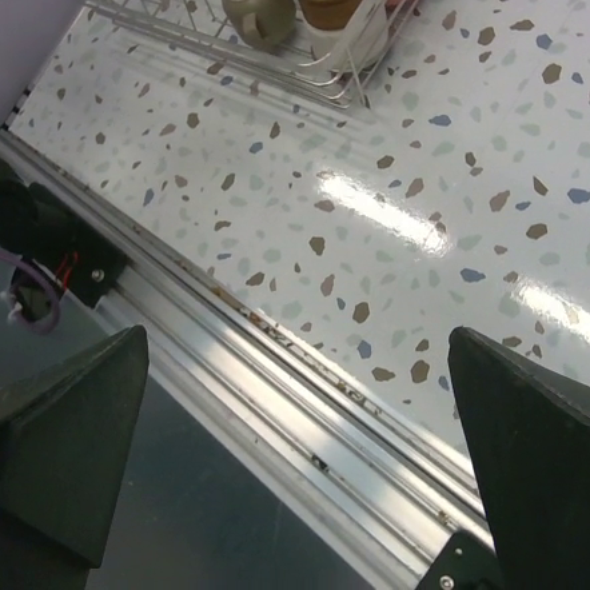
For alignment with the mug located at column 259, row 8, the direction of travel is left.
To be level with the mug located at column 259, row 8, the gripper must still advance 426 mm.
